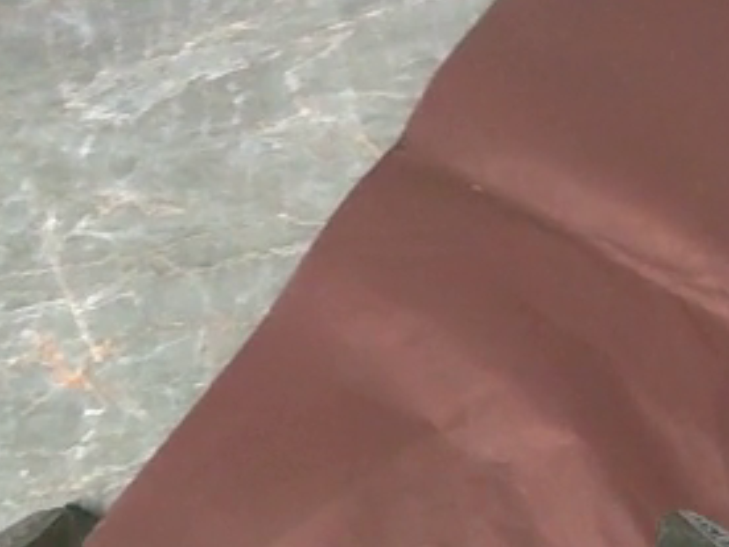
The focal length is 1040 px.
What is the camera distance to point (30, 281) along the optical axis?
0.480 metres

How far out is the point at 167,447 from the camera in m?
0.410

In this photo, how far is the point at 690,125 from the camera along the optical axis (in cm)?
40.7

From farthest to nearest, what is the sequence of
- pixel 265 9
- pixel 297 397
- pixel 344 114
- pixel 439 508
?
pixel 265 9
pixel 344 114
pixel 297 397
pixel 439 508

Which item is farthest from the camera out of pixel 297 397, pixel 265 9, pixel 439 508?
pixel 265 9

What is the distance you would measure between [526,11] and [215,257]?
0.170m

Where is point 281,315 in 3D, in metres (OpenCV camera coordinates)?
(-0.034, 0.018, 0.425)

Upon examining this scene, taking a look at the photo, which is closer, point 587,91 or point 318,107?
point 587,91

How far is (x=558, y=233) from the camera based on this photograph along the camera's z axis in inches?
15.94

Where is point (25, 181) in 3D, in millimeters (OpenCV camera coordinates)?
(-164, -44, 507)

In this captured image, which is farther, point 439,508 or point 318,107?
point 318,107

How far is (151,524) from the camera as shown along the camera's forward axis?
0.395 m

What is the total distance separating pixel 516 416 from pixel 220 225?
162 millimetres

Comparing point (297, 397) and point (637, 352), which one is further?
point (297, 397)

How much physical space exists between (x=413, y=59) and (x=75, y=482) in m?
0.233

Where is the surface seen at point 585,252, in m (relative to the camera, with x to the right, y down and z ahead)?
(0.085, -0.007, 0.398)

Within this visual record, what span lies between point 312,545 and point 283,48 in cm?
23.3

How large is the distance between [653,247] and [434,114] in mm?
112

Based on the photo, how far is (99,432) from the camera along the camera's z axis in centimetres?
43.5

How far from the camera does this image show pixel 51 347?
46.1cm

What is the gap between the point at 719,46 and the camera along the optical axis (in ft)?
1.373

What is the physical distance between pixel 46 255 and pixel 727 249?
30.0 centimetres

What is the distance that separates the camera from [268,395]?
410mm
